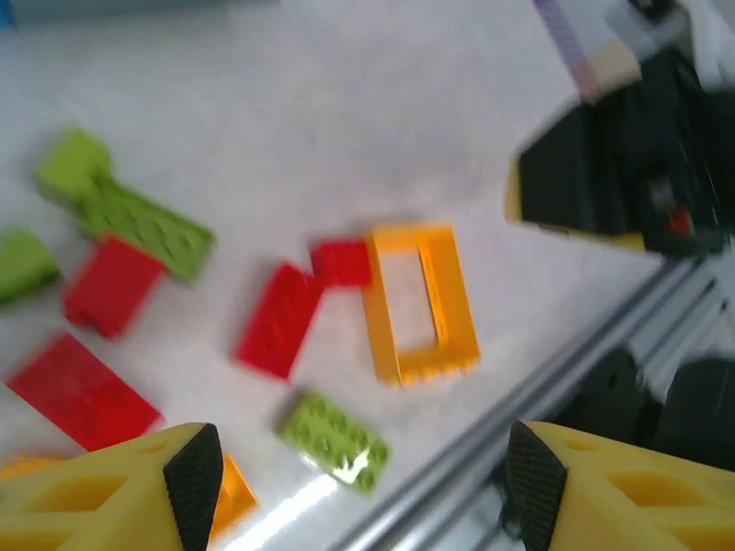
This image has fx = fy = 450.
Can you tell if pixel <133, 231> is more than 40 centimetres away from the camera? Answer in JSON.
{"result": false}
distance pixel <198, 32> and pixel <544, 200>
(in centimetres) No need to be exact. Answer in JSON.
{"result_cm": 25}
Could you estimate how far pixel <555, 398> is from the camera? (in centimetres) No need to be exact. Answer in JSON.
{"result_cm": 37}
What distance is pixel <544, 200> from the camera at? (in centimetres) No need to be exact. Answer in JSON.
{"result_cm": 21}
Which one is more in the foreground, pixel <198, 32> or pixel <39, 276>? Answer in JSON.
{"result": "pixel <39, 276>"}
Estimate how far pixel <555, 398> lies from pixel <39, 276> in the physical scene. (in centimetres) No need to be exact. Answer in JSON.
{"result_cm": 36}
